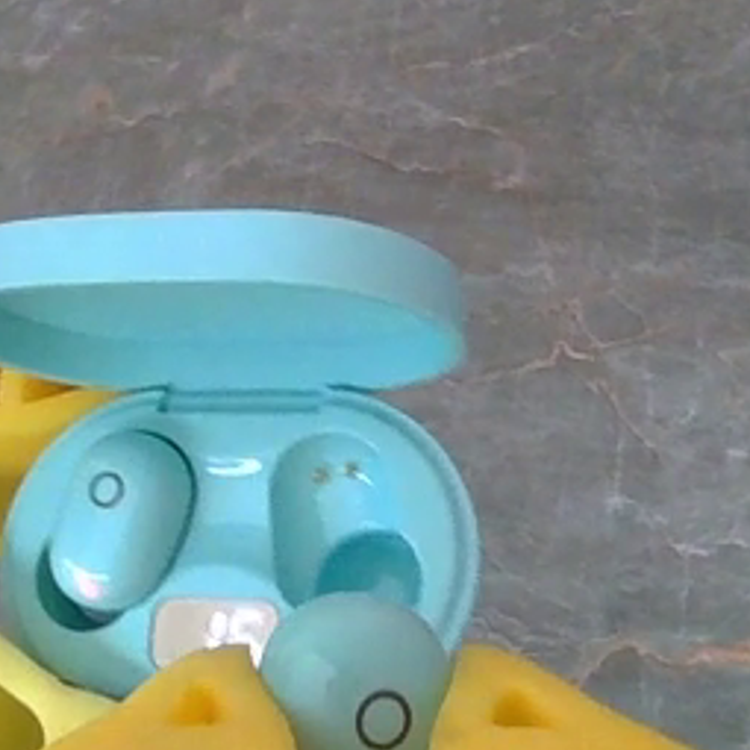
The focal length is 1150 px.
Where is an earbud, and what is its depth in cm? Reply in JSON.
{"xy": [116, 539], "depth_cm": 13.5}
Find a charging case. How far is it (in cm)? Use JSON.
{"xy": [245, 486], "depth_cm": 13.9}
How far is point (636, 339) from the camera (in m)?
0.364
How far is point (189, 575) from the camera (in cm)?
13.5
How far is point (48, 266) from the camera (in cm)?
11.2
